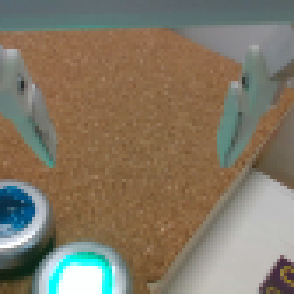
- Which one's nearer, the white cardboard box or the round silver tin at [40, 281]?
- the round silver tin
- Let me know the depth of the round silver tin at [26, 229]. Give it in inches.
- Its depth is about 10.5 inches.
